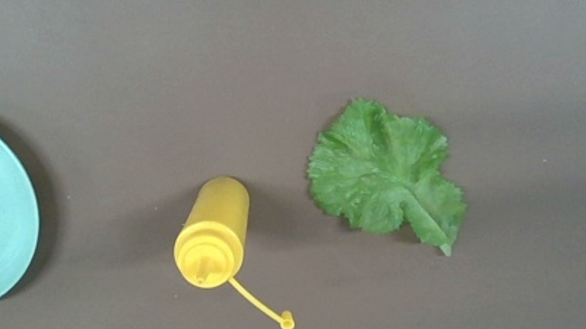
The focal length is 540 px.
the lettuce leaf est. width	143 mm
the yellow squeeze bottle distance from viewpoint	357 mm
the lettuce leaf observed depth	490 mm
